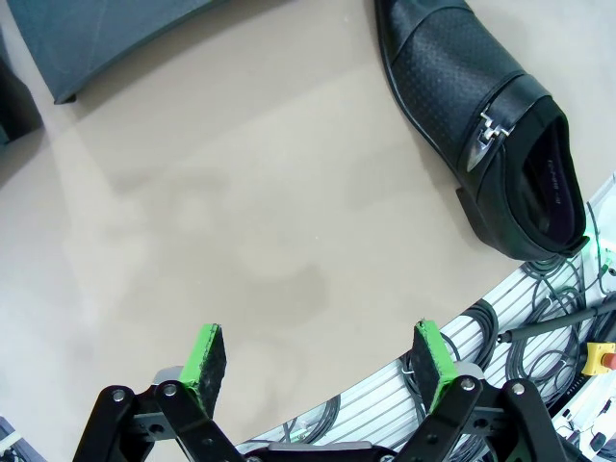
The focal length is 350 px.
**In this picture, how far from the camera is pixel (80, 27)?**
13.8 cm

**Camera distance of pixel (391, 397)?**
48.7 cm

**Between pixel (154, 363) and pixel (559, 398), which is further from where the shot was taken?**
pixel (559, 398)

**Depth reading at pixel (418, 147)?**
26.5 cm

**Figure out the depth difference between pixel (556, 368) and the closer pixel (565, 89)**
29.5 cm

